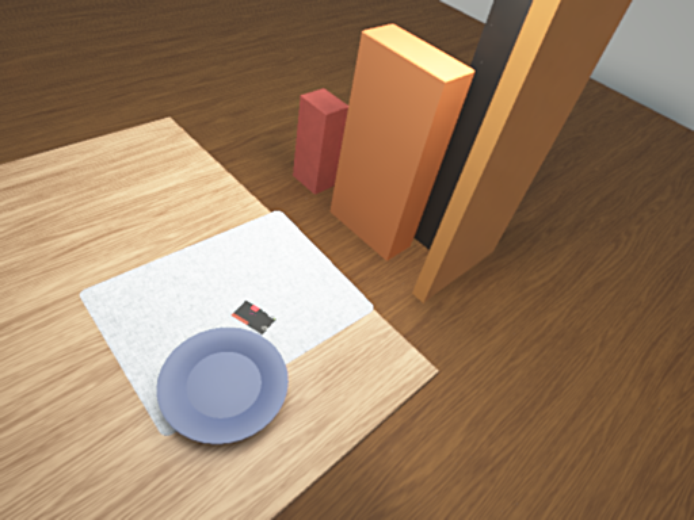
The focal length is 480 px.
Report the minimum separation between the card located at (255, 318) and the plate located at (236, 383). About 20 mm
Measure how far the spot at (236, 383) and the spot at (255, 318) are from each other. About 158 mm
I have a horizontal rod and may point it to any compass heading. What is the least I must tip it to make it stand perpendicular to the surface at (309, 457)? About 90°
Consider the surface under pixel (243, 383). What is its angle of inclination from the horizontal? About 0°
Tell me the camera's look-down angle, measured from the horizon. About 47°
